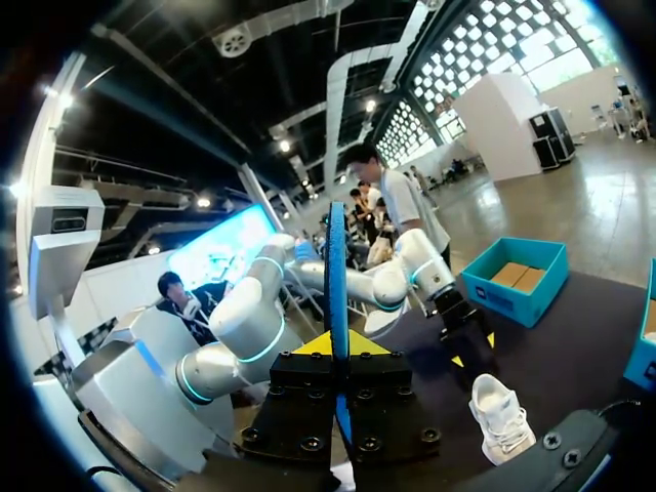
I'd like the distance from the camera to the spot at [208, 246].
Approximately 64.5 inches.

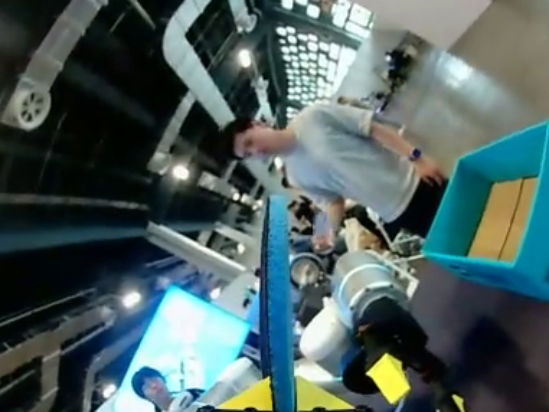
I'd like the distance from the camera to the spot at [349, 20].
Approximately 229.7 inches.

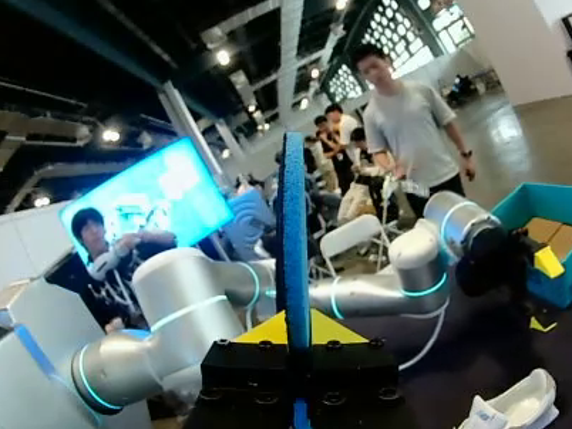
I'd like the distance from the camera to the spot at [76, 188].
Approximately 199.7 inches.

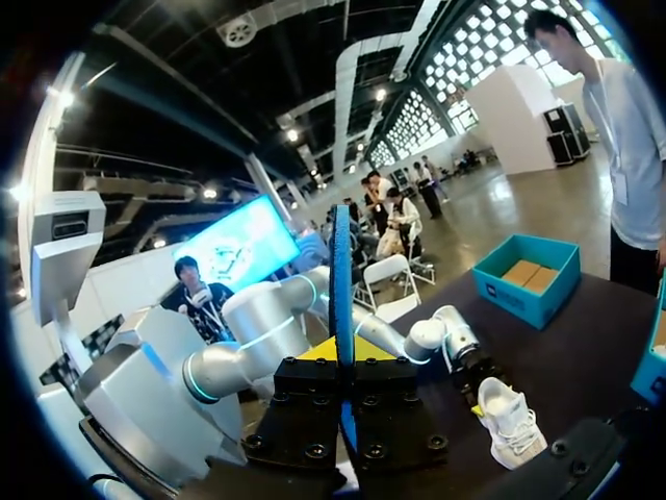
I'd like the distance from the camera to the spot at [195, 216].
Approximately 202.0 inches.

